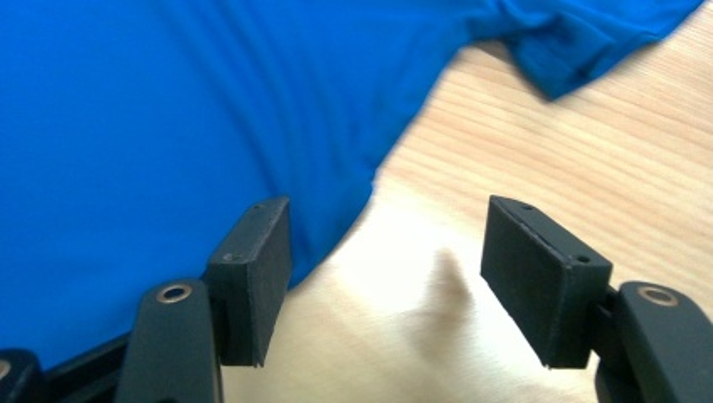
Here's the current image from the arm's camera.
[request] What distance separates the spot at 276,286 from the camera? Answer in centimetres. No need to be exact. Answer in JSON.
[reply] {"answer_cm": 8}
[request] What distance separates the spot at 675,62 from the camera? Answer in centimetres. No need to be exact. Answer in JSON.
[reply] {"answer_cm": 16}
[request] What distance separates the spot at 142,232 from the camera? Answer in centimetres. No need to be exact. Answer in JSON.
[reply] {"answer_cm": 10}
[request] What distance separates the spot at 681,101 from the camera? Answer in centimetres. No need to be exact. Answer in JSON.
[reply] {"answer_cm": 15}
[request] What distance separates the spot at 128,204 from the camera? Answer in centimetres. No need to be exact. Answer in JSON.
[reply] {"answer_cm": 11}
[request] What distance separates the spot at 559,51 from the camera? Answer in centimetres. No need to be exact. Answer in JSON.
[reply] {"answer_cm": 16}
